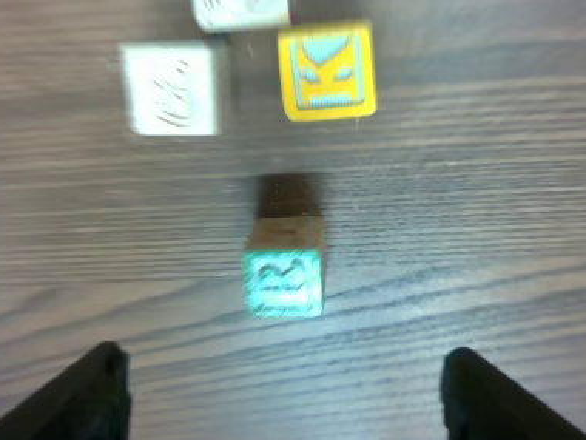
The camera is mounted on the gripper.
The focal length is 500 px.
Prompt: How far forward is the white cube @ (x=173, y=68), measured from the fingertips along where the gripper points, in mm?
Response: Roughly 98 millimeters

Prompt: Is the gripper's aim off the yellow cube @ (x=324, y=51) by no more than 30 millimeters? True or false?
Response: False

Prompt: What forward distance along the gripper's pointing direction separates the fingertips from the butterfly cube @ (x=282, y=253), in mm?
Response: Roughly 88 millimeters

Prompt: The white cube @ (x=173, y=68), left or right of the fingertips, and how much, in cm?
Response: Left: 4.3 centimeters

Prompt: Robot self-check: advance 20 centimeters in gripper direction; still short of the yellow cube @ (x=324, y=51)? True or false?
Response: False

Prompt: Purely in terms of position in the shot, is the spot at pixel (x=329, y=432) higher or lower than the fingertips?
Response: Lower

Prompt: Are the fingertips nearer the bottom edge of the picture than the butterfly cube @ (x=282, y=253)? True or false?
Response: True

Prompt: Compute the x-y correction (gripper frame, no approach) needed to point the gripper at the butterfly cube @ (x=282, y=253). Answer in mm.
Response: Left: 6 millimeters, down: 29 millimeters

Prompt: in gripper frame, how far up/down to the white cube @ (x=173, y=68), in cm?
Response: Up: 3.7 centimeters

